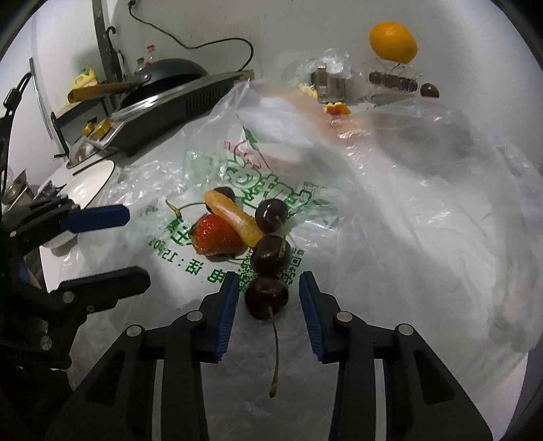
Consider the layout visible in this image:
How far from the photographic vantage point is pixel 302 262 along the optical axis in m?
0.149

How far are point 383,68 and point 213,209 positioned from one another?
16.07 inches

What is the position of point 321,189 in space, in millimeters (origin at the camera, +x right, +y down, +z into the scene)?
(45, -27, 170)

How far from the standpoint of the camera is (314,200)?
0.176 m

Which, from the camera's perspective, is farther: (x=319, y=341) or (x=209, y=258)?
(x=209, y=258)

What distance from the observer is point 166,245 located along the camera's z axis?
0.568 feet

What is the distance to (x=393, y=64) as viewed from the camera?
25.7cm

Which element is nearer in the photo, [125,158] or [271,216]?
[271,216]

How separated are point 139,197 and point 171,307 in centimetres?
14.5

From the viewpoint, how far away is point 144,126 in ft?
1.047

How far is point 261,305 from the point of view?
0.365 feet

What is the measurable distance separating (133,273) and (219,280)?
6.7cm

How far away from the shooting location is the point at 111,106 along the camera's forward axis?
2.752 feet

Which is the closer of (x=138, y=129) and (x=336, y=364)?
(x=336, y=364)

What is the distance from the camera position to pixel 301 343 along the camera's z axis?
0.359ft

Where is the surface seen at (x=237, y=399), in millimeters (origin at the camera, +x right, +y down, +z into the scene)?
(-18, 103, 87)

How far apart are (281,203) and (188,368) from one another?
128 mm
